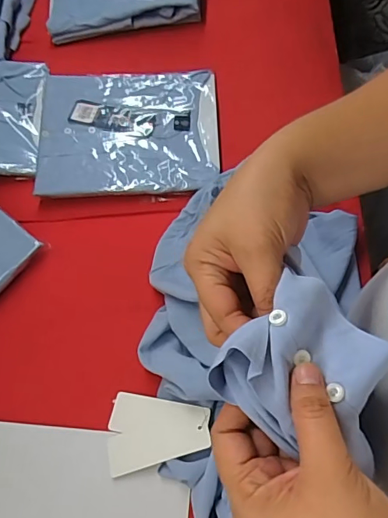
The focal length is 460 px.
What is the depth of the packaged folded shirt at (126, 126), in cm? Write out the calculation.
Edge pixels: (39, 137), (218, 131)
Actual span ≈ 26.3 cm
Span in pixels = √((218 − 39)² + (137 − 131)²) = 179 px
Depth = focal length × actual span / span in pixels = 460 × 26.3 / 179 = 67.6 cm
